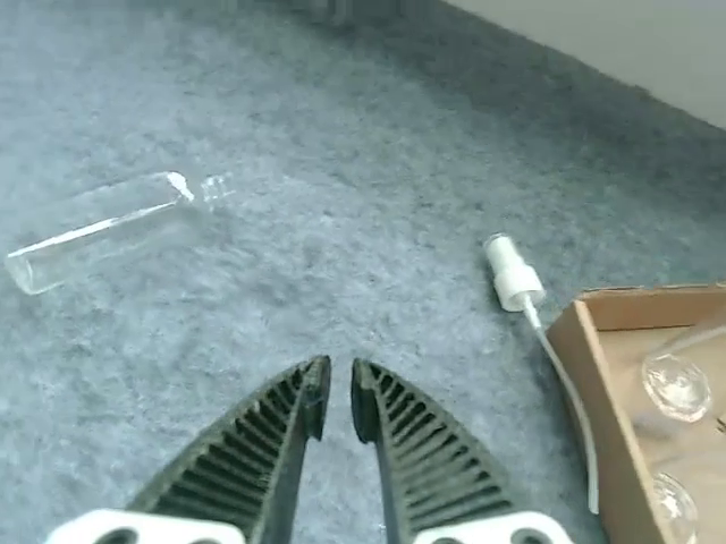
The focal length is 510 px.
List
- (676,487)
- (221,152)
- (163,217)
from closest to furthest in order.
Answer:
(676,487)
(163,217)
(221,152)

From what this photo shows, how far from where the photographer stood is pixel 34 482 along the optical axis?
21.2cm

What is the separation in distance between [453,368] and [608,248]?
0.135 metres

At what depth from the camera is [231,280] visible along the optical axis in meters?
0.273

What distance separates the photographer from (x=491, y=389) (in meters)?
0.260

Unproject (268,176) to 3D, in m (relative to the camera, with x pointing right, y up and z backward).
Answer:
(-0.066, 0.059, -0.313)

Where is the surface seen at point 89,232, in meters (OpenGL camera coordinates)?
(-0.154, 0.021, -0.276)

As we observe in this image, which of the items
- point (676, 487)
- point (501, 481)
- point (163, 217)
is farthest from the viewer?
point (163, 217)

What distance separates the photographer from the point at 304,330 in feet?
0.863

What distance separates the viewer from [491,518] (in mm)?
80

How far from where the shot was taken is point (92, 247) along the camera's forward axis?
0.272 metres

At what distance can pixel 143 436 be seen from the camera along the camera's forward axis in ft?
0.745

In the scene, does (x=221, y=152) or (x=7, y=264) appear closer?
(x=7, y=264)

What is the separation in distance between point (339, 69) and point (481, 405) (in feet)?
0.844

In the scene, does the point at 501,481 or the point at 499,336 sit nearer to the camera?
the point at 501,481

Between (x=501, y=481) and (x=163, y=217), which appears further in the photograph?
(x=163, y=217)

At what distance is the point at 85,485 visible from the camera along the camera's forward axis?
0.703 ft

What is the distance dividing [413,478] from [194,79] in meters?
0.333

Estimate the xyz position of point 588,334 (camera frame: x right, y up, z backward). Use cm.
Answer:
(9.7, -2.9, -23.6)

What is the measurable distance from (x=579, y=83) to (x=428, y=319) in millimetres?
252

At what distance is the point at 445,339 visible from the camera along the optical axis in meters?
0.271

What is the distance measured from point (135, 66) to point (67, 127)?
6.7 centimetres

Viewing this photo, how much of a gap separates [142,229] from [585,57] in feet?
1.175
